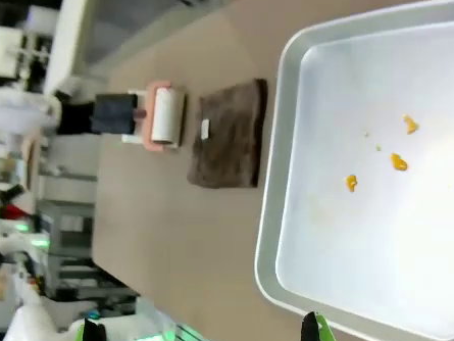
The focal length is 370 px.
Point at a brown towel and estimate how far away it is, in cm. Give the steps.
Pixel: (225, 157)
Opposite edges: (222, 187), (232, 87)
Apparent size = sqrt((232 - 222)^2 + (187 - 87)^2) = 100 px
Physical size ≈ 16.3 cm
Distance from the camera = focal length * physical size / apparent size = 370 * 16.3 / 100 = 60.3 cm
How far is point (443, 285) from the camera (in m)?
0.29
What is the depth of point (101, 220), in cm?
106.8
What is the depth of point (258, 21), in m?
0.54
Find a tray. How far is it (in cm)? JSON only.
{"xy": [394, 256], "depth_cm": 34.5}
